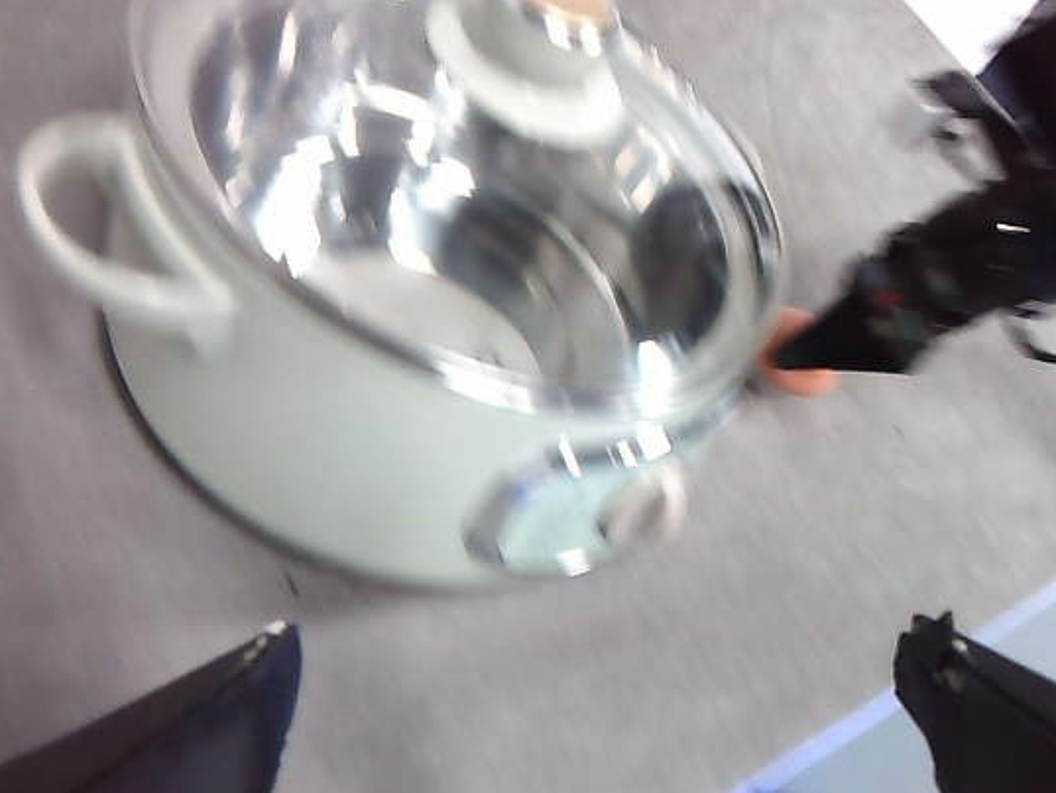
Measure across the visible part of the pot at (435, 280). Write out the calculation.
Real span ≈ 24.1 cm
Edges: (79, 290), (777, 290)
Span in pixels = 777 - 79 = 698 px
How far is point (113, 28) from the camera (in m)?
0.47
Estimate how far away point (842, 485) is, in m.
0.52
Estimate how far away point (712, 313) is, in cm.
36.2
